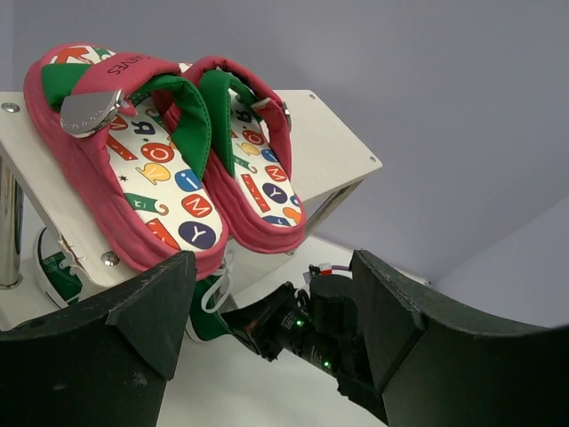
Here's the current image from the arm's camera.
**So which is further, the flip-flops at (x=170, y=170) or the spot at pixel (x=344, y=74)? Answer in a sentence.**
Between the flip-flops at (x=170, y=170) and the spot at pixel (x=344, y=74), the object deeper in the scene is the spot at pixel (x=344, y=74).

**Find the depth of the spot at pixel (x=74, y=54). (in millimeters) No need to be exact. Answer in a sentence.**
Measured from the camera, the spot at pixel (x=74, y=54) is 297mm away.

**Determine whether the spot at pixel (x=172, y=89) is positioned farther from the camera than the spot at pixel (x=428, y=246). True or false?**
false

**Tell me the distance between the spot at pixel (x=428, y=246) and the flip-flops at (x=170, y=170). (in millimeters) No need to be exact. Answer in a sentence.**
As the crow flies, the spot at pixel (x=428, y=246) to the flip-flops at (x=170, y=170) is 872mm.

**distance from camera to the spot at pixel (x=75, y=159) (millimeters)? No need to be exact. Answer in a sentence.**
From the look of it, the spot at pixel (x=75, y=159) is 243mm from the camera.

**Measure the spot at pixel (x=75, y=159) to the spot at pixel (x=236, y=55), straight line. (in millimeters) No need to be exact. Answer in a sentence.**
The Euclidean distance from the spot at pixel (x=75, y=159) to the spot at pixel (x=236, y=55) measures 438mm.

